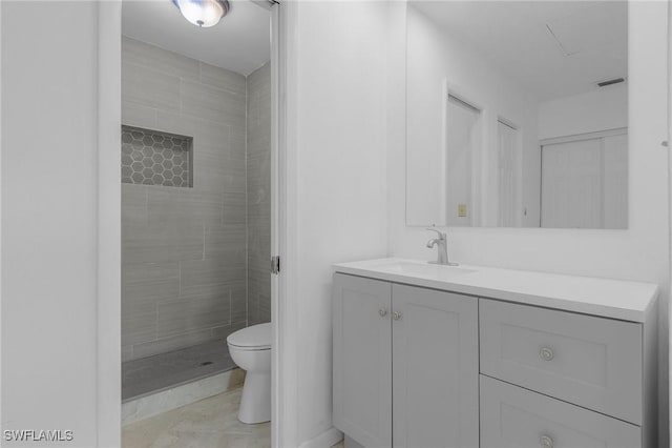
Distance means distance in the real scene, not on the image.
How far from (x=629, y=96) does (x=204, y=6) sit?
2.22 m

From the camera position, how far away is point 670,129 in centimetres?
67

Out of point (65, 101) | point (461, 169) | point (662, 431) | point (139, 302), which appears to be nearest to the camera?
point (65, 101)

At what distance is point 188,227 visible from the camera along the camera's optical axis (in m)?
2.79

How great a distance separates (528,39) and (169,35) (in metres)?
2.36

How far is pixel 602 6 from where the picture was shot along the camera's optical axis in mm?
1289

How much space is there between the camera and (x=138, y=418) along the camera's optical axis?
188 cm

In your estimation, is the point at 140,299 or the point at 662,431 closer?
the point at 662,431

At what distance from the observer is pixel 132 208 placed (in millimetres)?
2533

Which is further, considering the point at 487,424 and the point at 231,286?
the point at 231,286

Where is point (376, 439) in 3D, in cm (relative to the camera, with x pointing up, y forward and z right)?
(-86, 138, 16)

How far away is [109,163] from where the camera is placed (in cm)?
102

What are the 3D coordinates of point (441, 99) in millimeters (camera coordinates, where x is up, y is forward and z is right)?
(635, 1758, 539)

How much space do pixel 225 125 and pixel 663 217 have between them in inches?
114

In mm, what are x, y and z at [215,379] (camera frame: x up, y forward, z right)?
(-989, 2199, -768)

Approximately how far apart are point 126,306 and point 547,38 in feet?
9.71

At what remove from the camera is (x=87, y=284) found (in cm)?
100

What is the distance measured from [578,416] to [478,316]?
342 mm

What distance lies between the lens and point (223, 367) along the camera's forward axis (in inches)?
91.6

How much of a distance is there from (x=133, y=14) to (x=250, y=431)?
8.74ft

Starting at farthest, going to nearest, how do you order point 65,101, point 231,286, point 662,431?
1. point 231,286
2. point 662,431
3. point 65,101

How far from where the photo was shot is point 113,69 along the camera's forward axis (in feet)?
3.35

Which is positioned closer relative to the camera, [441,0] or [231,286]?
[441,0]
